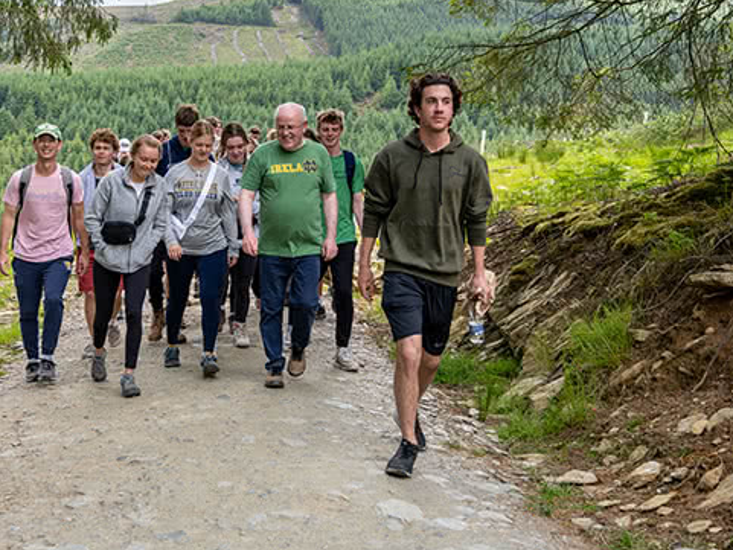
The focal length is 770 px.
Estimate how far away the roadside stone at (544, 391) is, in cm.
563.7
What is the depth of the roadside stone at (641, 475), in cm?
422.7
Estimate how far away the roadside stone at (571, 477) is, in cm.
444.9
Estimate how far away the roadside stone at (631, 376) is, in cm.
514.5
